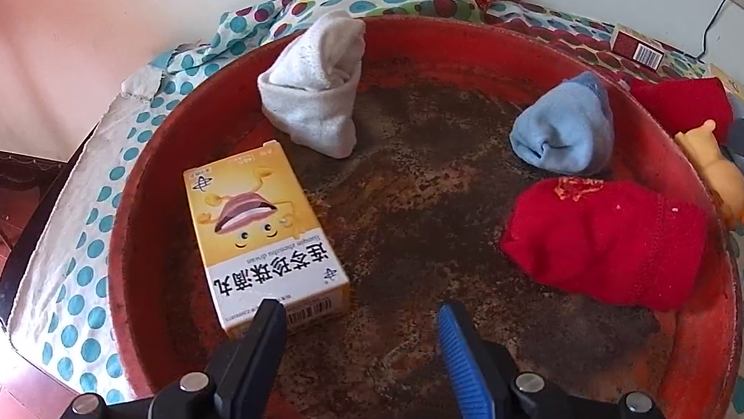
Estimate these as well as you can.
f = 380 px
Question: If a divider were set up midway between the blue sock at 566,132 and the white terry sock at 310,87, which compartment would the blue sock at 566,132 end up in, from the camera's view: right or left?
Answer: right

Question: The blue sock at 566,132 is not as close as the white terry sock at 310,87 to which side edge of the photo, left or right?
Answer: left

